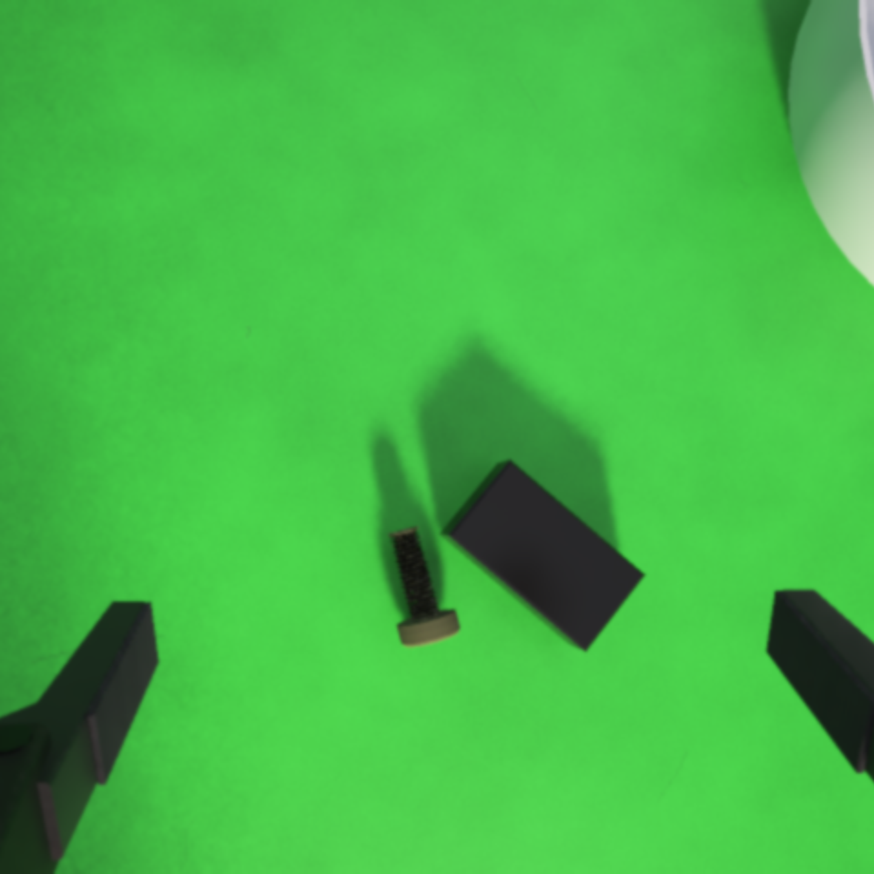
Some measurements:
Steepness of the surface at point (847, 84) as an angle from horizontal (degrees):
86
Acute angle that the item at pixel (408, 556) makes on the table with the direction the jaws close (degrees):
76
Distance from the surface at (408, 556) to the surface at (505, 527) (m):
0.024
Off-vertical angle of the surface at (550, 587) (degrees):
90
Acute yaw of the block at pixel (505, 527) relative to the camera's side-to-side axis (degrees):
40
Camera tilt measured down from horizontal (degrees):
80
